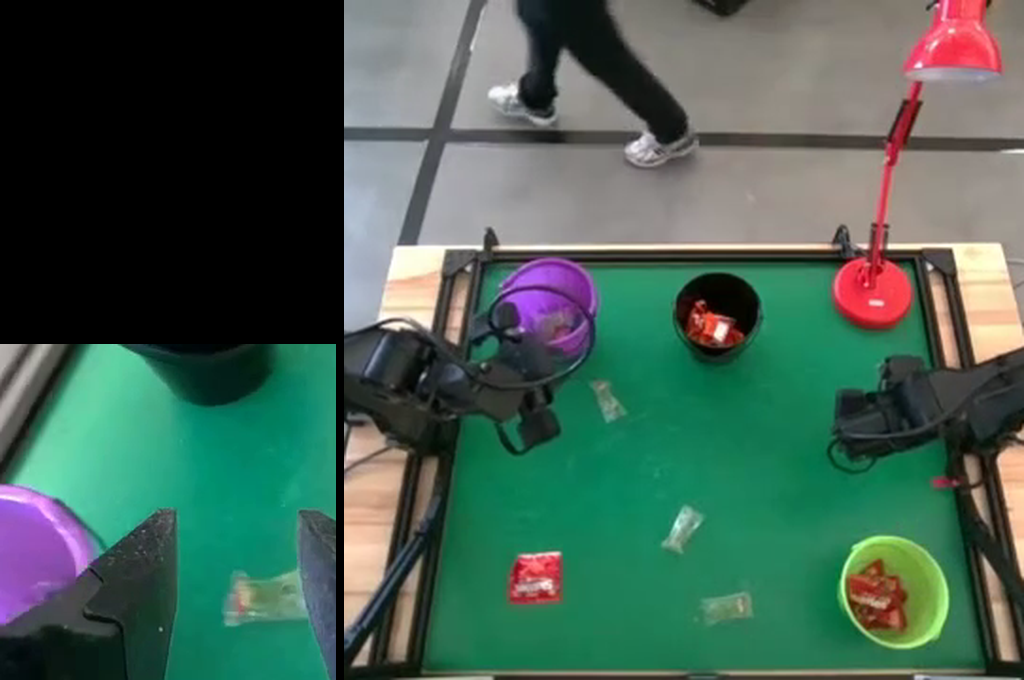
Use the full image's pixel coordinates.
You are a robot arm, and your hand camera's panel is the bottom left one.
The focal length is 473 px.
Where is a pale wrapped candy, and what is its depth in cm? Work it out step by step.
Position in the image: (263, 597)
Edge pixels: (261, 578), (265, 621)
Apparent span = sqrt((265 - 261)^2 + (621 - 578)^2) = 43 px
Actual span ≈ 2.9 cm
Depth = focal length * actual span / apparent span = 473 * 2.9 / 43 = 31.9 cm
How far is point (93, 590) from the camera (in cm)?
6.7
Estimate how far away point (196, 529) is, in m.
0.372
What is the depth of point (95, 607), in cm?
6.2
